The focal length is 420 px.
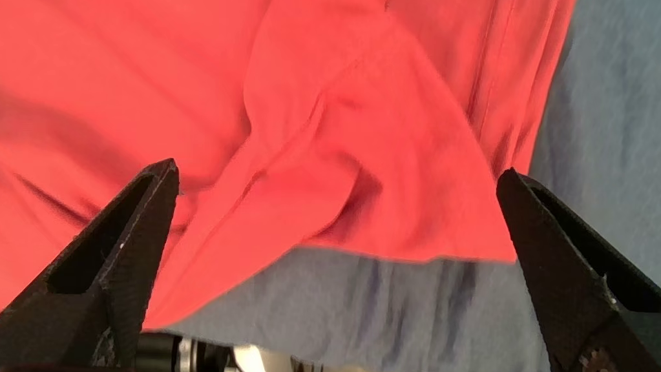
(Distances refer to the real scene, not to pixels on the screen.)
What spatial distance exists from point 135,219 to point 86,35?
125 millimetres

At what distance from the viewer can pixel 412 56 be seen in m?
0.169

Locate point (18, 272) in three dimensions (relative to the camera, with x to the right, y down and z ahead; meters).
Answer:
(-0.154, 0.042, 0.194)

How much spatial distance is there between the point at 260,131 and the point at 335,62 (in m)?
0.043

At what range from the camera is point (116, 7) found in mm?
167

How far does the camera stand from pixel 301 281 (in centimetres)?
22.3

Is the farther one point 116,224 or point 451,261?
point 451,261

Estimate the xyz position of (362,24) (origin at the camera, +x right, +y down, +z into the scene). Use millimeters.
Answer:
(13, -66, 171)

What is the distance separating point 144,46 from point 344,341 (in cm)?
18.9

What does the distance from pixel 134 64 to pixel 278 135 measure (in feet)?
0.224

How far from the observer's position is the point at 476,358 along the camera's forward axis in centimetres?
22.7

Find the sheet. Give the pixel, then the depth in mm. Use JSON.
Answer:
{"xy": [406, 305], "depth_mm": 225}

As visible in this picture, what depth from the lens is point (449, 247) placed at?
191mm

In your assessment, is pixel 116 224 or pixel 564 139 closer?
pixel 116 224

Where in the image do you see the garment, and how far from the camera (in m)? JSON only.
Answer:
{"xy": [81, 84], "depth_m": 0.173}

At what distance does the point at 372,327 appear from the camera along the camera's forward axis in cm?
23.2

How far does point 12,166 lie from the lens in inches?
7.17

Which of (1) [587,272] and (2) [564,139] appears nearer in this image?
(1) [587,272]

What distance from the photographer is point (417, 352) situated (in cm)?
24.2
